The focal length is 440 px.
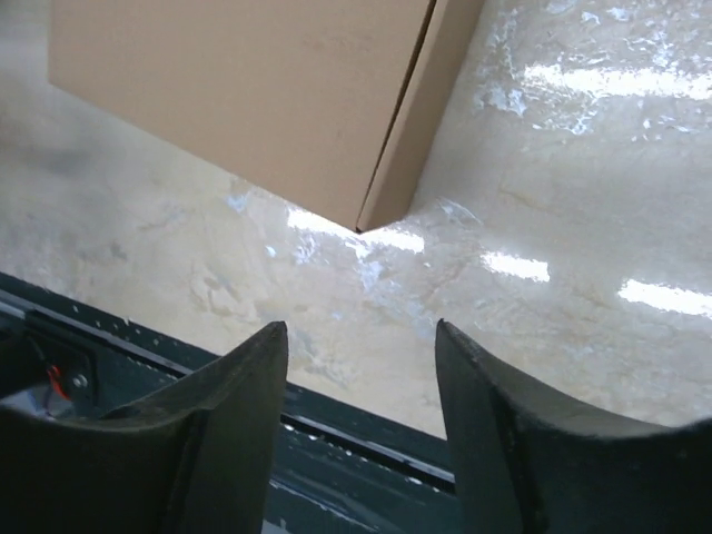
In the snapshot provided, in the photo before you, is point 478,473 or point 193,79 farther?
point 193,79

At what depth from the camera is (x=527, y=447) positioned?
0.065 m

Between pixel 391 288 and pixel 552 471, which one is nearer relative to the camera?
pixel 552 471

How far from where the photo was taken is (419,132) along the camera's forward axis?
0.229 m

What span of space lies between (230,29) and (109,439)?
0.237 metres

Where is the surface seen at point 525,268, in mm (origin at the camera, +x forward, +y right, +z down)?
(255, 94, -3)

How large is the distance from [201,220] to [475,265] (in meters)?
0.223

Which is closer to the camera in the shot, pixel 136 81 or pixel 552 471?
pixel 552 471

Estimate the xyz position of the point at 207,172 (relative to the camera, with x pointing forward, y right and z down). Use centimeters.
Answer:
(34.1, -12.3, -7.9)

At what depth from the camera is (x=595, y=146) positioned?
8.80 inches

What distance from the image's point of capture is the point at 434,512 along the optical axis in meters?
0.325

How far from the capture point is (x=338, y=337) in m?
0.326

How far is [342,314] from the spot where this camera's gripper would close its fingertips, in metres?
0.171

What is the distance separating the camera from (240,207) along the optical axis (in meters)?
0.335

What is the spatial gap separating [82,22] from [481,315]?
311mm

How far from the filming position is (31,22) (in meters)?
0.385

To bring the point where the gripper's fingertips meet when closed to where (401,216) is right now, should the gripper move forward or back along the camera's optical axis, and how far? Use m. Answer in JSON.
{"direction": "forward", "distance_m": 0.121}

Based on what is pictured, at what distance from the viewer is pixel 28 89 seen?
41.1 cm

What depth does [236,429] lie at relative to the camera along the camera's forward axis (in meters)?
0.088

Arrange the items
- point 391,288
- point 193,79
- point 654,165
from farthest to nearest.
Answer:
point 391,288 → point 193,79 → point 654,165

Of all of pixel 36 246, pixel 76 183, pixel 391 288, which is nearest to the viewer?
pixel 391 288

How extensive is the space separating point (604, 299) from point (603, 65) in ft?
0.398

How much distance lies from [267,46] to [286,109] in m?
0.032

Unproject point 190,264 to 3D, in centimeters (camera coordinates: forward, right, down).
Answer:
(37.5, -15.0, -0.8)

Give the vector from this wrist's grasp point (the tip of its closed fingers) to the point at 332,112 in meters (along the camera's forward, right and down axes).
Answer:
(0.066, -0.015, -0.097)

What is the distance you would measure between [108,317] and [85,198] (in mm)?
122

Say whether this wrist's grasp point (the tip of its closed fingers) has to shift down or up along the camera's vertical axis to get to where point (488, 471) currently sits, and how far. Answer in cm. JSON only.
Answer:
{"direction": "down", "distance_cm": 2.1}
